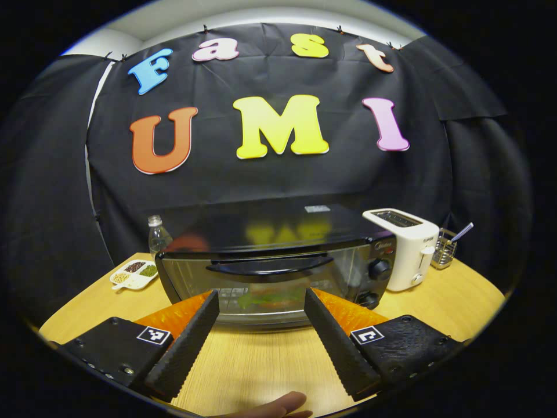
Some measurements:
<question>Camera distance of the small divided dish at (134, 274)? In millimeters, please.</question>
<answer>367mm</answer>
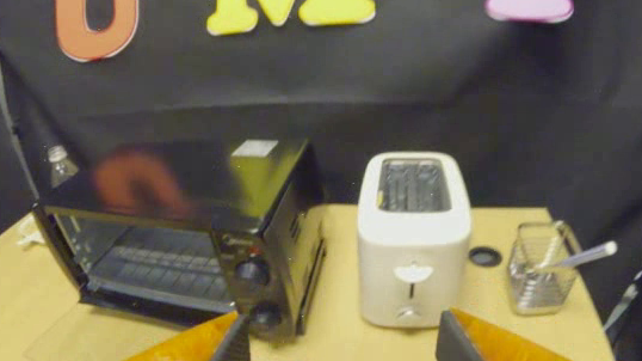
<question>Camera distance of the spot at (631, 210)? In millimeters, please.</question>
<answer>731mm</answer>
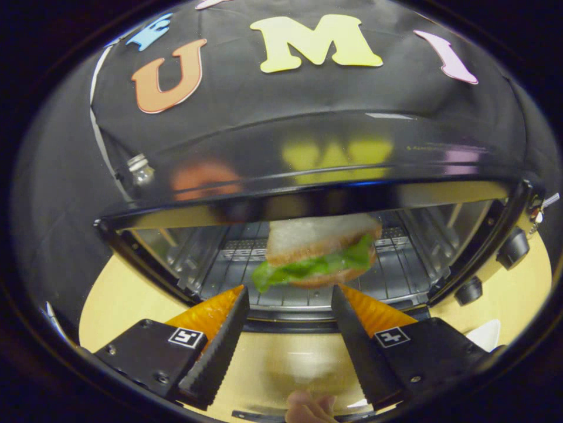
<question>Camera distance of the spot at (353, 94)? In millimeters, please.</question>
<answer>387mm</answer>
